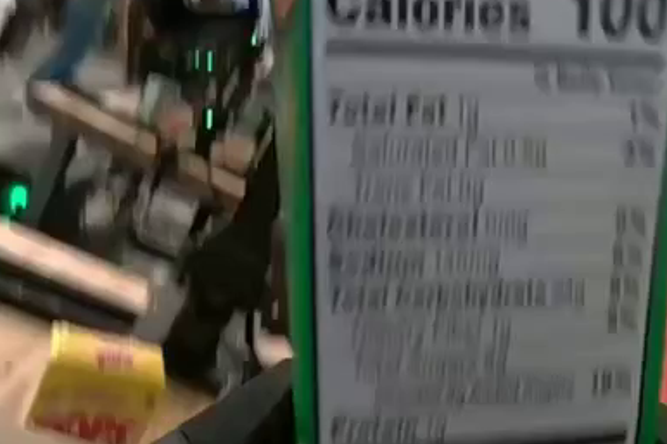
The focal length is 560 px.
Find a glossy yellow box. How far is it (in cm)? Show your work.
Position in the image: (102, 382)
Opposite edges: (46, 371), (157, 402)
Span in pixels = sqrt((157 - 46)^2 + (402 - 371)^2) = 115 px
Actual span ≈ 6.8 cm
Depth = focal length * actual span / span in pixels = 560 * 6.8 / 115 = 33.1 cm
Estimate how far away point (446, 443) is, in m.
0.064
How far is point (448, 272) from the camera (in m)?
0.060
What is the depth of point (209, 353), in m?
0.604
